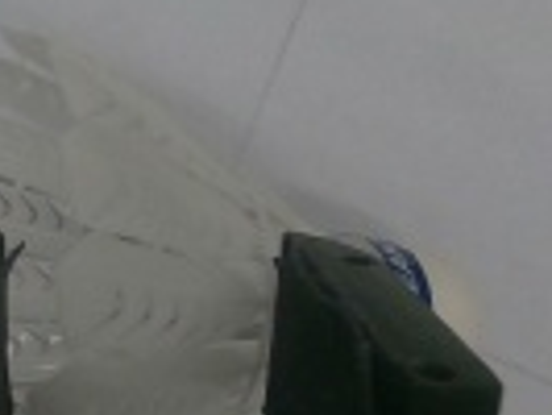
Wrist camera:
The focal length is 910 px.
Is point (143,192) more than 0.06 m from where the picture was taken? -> Yes
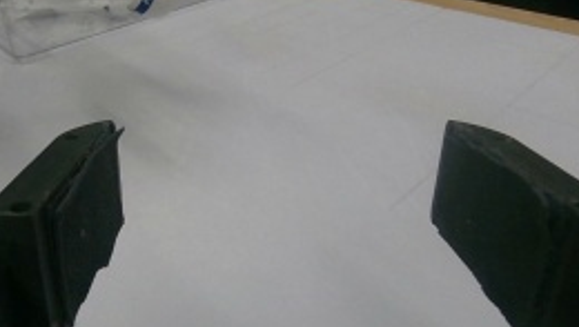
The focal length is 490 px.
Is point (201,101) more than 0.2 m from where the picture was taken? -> Yes
